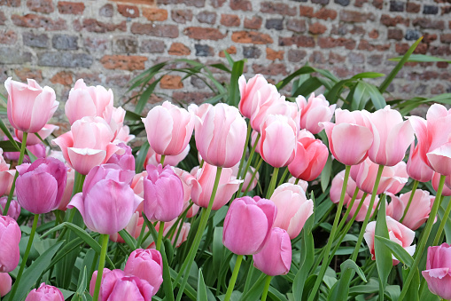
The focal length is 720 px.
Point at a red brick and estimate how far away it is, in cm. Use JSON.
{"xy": [39, 22], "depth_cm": 264.5}
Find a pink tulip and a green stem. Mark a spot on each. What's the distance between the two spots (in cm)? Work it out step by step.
Pink tulip: at (106, 199), depth: about 72.3 cm
Green stem: at (409, 200), depth: about 102.2 cm
Offset in the image plane: about 38.3 cm
Depth offset = 102.2 - 72.3 = 29.9 cm
Distance = sqrt(offset in the image plane^2 + depth offset^2) = sqrt(38.3^2 + 29.9^2) = 48.6 cm
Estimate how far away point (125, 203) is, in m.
0.73
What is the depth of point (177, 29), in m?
2.92
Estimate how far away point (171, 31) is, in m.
2.91
